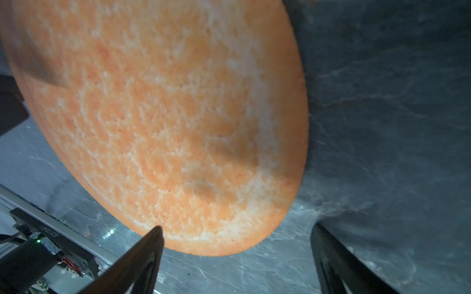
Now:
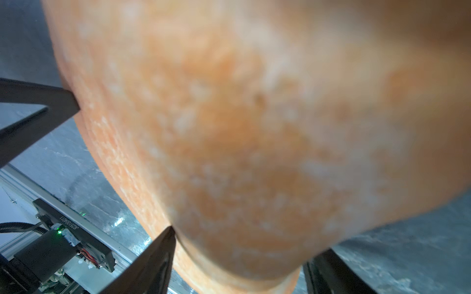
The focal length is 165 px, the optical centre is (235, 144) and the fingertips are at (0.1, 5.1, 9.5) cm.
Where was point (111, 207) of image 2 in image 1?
[89, 209]
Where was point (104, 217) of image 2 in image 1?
[83, 221]
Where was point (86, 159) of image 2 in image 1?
[60, 161]
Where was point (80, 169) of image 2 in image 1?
[55, 172]
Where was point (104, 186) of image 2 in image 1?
[79, 186]
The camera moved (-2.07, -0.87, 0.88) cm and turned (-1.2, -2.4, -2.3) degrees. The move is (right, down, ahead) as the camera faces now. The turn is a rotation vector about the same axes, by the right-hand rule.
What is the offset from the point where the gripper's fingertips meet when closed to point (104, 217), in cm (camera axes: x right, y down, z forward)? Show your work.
In image 1: (83, 221)
Lens distortion: small
Without the rotation = (83, 221) rotated by (1.2, 2.4, 2.3) degrees = (94, 208)
Disparity in x = 94 − 104 = -10 px
Pixels from centre = 94 − 235 = -141 px
Depth = (focal length × move right − pixels from centre × move ahead) ÷ disparity = (165 × (-2.07) − (-141) × 0.88) ÷ (-10) = (-341.55 − (-124.08)) ÷ (-10) = -217.47 ÷ (-10) = 21.7 cm
Right of the camera ≈ -17.2 cm
Down from the camera ≈ 9.1 cm
From the fingertips = (right, down, depth) − fingertips = (-17.2, 9.1, 21.7) − (0.1, 5.1, 9.5) = (-17.3, 4.0, 12.2) cm
Between the fingers? no
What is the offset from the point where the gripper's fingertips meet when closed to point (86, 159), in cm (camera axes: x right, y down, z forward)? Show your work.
In image 1: (60, 161)
Lens distortion: small
Without the rotation = (60, 161) rotated by (1.2, 2.4, 2.3) degrees = (74, 150)
Disparity in x = 74 − 86 = -12 px
Pixels from centre = 74 − 235 = -161 px
Depth = (focal length × move right − pixels from centre × move ahead) ÷ disparity = (165 × (-2.07) − (-161) × 0.88) ÷ (-12) = (-341.55 − (-141.68)) ÷ (-12) = -199.87 ÷ (-12) = 16.7 cm
Right of the camera = (x − centre x) × depth ÷ focal length = (86 − 235) × 16.7 ÷ 165 = -15.1 cm
Down from the camera = (y − centre y) × depth ÷ focal length = (159 − 144) × 16.7 ÷ 165 = 1.5 cm
From the fingertips = (right, down, depth) − fingertips = (-15.1, 1.5, 16.7) − (0.1, 5.1, 9.5) = (-15.2, -3.6, 7.2) cm
Between the fingers? no
